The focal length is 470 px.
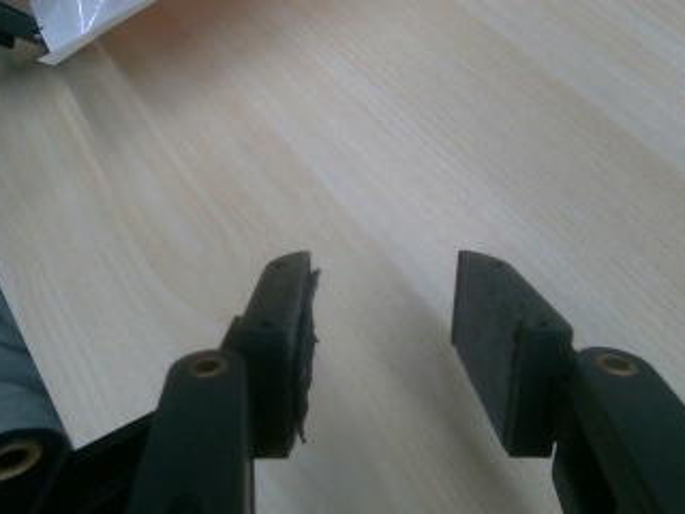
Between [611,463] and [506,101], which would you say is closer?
[611,463]

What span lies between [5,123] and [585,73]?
0.728 feet

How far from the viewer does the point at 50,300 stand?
0.518ft

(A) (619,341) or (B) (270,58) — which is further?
(B) (270,58)

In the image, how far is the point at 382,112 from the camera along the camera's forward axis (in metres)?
0.162

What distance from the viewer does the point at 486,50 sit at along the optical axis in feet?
0.535

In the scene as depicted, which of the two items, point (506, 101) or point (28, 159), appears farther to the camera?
point (28, 159)

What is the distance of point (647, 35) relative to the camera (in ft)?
0.505

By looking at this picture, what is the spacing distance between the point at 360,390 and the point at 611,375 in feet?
0.251

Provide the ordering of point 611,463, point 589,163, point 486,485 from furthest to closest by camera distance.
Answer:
point 589,163 → point 486,485 → point 611,463

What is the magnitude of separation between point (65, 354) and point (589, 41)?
0.204 m

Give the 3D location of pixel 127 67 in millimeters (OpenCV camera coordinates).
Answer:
(-88, -78, 189)

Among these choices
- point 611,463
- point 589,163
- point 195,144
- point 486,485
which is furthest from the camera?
point 195,144

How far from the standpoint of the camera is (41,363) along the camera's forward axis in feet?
0.494

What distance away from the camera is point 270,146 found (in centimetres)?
16.5

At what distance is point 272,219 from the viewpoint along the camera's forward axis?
15.5 centimetres

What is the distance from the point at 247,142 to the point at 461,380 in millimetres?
108

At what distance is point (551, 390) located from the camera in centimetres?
7.3

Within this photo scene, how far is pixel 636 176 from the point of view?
0.454ft

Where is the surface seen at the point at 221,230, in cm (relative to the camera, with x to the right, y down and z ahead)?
(-4.1, -0.9, 15.7)

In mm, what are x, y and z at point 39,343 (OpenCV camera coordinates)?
(-101, 29, 153)

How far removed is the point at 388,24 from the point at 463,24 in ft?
0.090

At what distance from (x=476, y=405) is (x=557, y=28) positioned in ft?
0.429
